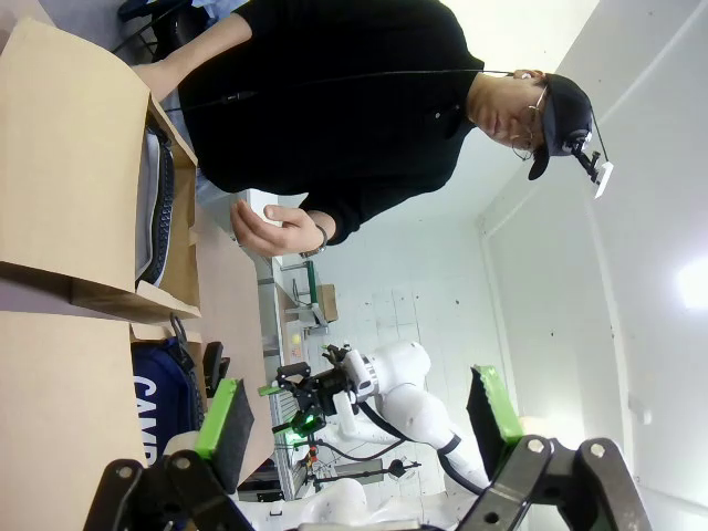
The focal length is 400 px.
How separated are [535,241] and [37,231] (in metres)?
3.222

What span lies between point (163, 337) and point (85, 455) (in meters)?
0.165

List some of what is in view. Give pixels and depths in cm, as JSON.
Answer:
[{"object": "pencil case", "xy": [149, 401], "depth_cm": 37.2}]

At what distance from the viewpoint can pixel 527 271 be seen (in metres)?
3.119

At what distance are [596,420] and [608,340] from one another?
22.29 inches

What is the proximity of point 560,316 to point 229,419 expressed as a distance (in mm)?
3003

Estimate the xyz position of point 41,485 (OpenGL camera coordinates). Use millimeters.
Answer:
(-213, -146, -184)

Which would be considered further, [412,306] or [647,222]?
[412,306]

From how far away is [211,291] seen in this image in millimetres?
792

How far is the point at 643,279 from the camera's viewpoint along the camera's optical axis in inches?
71.70

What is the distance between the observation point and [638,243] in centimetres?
184.3

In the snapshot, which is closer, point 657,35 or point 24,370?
point 24,370

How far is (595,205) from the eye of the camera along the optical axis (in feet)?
7.223

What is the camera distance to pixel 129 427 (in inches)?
11.50

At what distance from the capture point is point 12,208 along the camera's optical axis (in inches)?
7.94

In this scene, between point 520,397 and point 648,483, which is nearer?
point 648,483

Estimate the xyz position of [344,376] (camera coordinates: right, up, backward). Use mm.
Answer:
(-17, -192, -717)

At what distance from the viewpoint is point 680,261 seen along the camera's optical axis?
60.01 inches
